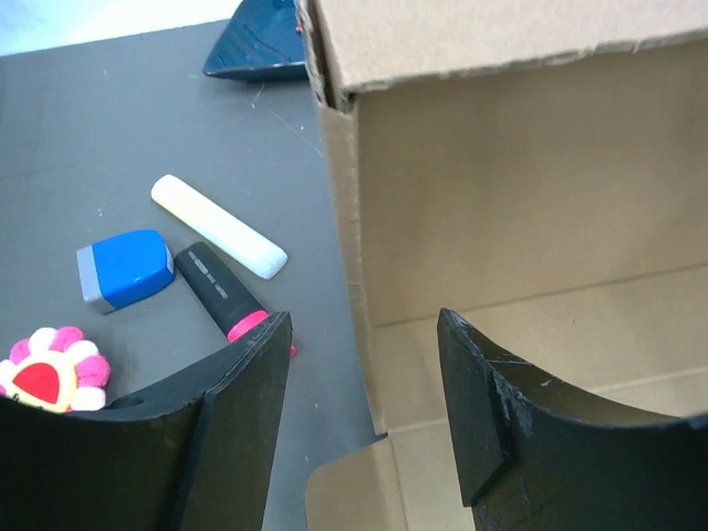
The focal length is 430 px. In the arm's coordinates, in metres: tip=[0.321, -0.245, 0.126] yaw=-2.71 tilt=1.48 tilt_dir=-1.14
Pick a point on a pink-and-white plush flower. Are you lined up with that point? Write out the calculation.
Pink-and-white plush flower: pixel (50, 371)
Spot straight below the gripper: (363, 413)
Error right in the image ≈ -0.170 m
Error up in the image ≈ 0.014 m
Image right, in the arm's axes = (cos(yaw), sin(yaw)) = (cos(-2.71), sin(-2.71)) = (-0.908, -0.418)
Image up, in the arm's axes = (-sin(yaw), cos(yaw)) = (0.418, -0.908)
Move = error right × image right + error up × image up = -0.170 × (-0.908, -0.418) + 0.014 × (0.418, -0.908) = (0.160, 0.058) m
Goal = tip + move = (0.321, -0.245) + (0.160, 0.058) = (0.481, -0.187) m
Distance to move = √(0.160² + 0.058²) = 0.170 m
Lined up (within 0.02 m)? 0.170 ≥ 0.02, so no
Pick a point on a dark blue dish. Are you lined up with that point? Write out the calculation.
Dark blue dish: pixel (260, 44)
Spot straight below the gripper: (363, 413)
Error right in the image ≈ -0.097 m
Error up in the image ≈ 0.329 m
Image right, in the arm's axes = (cos(yaw), sin(yaw)) = (cos(-2.71), sin(-2.71)) = (-0.908, -0.418)
Image up, in the arm's axes = (-sin(yaw), cos(yaw)) = (0.418, -0.908)
Move = error right × image right + error up × image up = -0.097 × (-0.908, -0.418) + 0.329 × (0.418, -0.908) = (0.226, -0.258) m
Goal = tip + move = (0.321, -0.245) + (0.226, -0.258) = (0.547, -0.503) m
Distance to move = √(0.226² + (-0.258)²) = 0.343 m
Lined up (within 0.02 m)? 0.343 ≥ 0.02, so no
